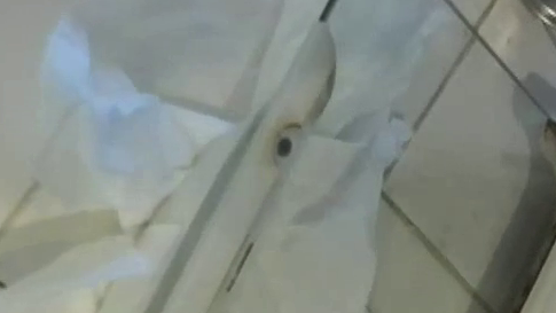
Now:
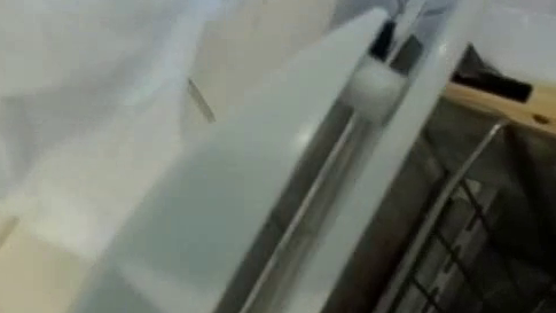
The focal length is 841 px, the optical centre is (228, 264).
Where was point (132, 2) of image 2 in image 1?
[347, 171]
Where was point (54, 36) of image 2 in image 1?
[287, 203]
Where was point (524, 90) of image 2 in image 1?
out of view
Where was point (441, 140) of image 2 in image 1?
out of view
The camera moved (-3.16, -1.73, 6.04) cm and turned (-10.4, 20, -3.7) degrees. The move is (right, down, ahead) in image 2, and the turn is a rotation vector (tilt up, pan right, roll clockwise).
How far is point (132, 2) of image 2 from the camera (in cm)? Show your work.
Same point in image 1: (347, 171)
Lens distortion: small
Corrected for the turn = (347, 171) rotated by (10.4, -20, 3.7) degrees = (60, 7)
Disparity in x = 60 − 132 = -72 px
Pixels from centre = 60 − 228 = -168 px
Depth = (focal length × move right − pixels from centre × move ahead) ÷ disparity = (841 × (-3.16) − (-168) × 6.04) ÷ (-72) = (-2657.56 − (-1014.72)) ÷ (-72) = -1642.84 ÷ (-72) = 22.8 cm
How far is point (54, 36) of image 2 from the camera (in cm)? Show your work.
Same point in image 1: (287, 203)
Lens distortion: small
Corrected for the turn = (287, 203) rotated by (10.4, -20, 3.7) degrees = (-7, 33)
Disparity in x = -7 − 54 = -61 px
Pixels from centre = -7 − 228 = -235 px
Depth = (focal length × move right − pixels from centre × move ahead) ÷ disparity = (841 × (-3.16) − (-235) × 6.04) ÷ (-61) = (-2657.56 − (-1419.4)) ÷ (-61) = -1238.16 ÷ (-61) = 20.3 cm
